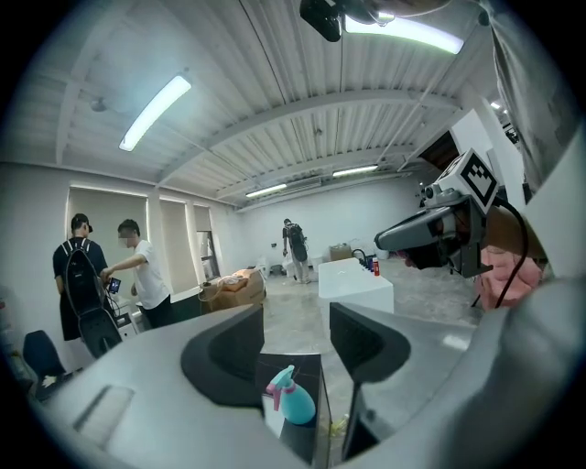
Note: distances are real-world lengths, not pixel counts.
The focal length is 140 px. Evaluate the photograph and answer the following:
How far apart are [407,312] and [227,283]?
275.8cm

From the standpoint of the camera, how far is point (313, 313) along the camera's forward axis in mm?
1891

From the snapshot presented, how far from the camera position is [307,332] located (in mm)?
1484

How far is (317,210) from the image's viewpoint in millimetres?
4414

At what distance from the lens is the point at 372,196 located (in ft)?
13.221

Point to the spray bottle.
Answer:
(296, 398)

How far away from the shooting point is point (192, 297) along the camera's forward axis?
1.924 metres

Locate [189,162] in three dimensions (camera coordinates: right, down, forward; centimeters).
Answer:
(-168.8, -117.9, 176.8)

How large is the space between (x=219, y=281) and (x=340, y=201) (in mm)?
3976

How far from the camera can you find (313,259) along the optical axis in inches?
158.09

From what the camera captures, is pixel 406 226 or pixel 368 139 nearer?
pixel 406 226

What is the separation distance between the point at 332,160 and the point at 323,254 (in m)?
2.789

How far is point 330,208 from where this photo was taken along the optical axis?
4320 millimetres

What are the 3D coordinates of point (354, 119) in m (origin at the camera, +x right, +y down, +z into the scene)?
(0.985, -1.889, 1.749)

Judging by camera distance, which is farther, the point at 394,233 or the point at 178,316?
the point at 178,316

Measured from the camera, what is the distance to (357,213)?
4.160 m

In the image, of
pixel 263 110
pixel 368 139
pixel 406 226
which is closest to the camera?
pixel 406 226

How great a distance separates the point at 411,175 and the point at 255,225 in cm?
582.6
